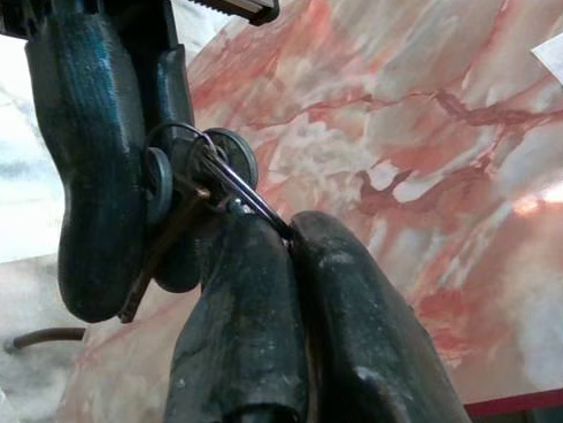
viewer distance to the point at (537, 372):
0.196 m.
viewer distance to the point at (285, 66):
0.591 m.
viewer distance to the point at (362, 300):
0.064 m.
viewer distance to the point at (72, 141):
0.104 m.
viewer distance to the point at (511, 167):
0.260 m.
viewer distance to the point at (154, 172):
0.104 m.
